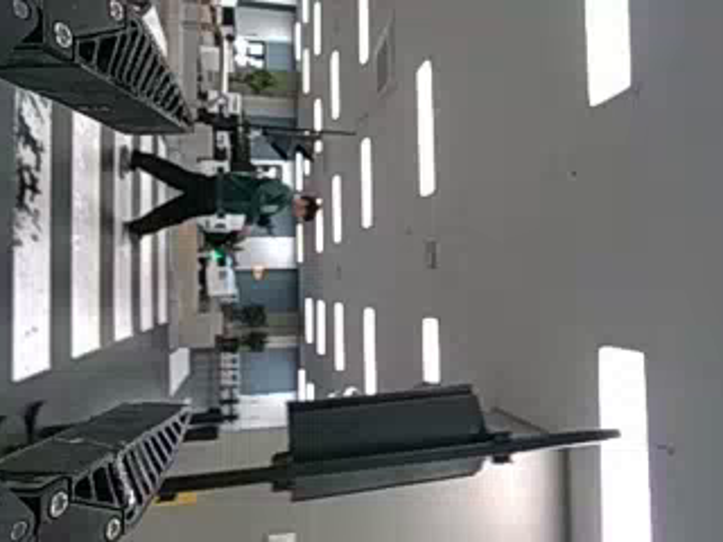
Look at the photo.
How far is the spot at pixel <389, 263> from where the picture was taken?
Answer: 559 cm
please estimate depth for the spot at pixel <667, 497>
Answer: 194 cm
Say the depth of the spot at pixel <448, 177>.
Answer: 402 cm
Estimate the camera's range to the spot at pixel <297, 389>.
Answer: 990 cm
Find the real distance, not the image one, between the spot at pixel <389, 263> and the spot at pixel <44, 290>.
Answer: 368 cm
Is the spot at pixel <44, 290> further away from the camera than the spot at pixel <453, 186>? True or false?
Answer: false
